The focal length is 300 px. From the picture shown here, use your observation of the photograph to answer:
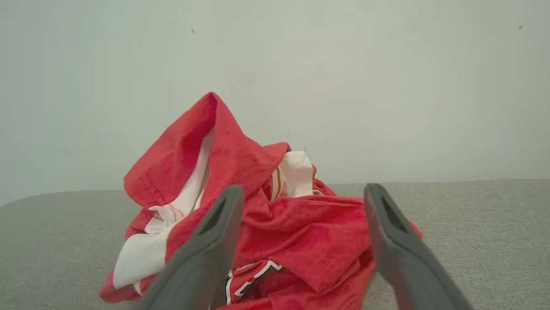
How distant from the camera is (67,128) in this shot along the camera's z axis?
2.462 ft

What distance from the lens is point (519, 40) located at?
45.6cm

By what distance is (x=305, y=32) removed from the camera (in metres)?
0.546

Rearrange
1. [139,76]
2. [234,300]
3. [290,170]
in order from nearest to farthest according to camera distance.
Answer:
[234,300]
[290,170]
[139,76]

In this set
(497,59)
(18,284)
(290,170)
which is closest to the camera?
(290,170)

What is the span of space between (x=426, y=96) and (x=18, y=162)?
3.239 feet

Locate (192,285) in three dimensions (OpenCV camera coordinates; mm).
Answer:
(-20, 32, 74)

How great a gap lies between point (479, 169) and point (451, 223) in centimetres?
31.3

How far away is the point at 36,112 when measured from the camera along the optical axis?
0.757 m

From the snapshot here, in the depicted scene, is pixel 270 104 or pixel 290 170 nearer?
pixel 290 170

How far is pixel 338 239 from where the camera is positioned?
0.210 meters

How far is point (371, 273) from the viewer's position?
0.762 ft

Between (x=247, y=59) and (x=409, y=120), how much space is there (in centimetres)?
32.6

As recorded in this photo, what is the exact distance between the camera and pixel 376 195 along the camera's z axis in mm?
95

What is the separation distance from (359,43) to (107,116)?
0.556 metres

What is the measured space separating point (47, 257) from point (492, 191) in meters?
0.558

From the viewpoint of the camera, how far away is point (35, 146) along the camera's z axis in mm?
795

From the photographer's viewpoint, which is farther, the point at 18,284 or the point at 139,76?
the point at 139,76

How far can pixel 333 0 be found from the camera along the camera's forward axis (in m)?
0.518

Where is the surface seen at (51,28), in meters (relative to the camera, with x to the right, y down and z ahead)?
(-0.450, -0.254, 0.675)

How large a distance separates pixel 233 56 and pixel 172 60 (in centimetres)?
12.6

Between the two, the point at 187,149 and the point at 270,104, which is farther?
the point at 270,104

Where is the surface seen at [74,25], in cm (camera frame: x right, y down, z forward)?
(-39.4, -25.4, 65.9)
